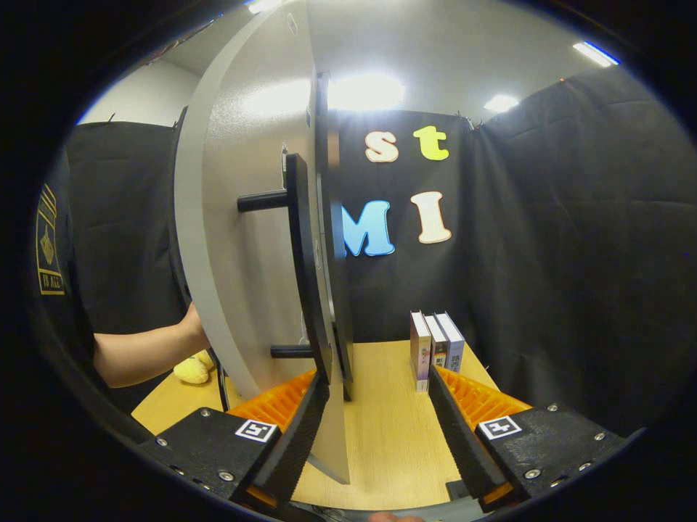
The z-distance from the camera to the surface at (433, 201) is 109.1cm.
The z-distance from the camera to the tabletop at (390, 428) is 41.4cm.
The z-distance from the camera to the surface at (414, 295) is 106.9cm.
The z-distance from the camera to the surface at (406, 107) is 114.6cm.
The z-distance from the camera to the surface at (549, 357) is 59.3cm.
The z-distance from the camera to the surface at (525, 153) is 69.9cm.
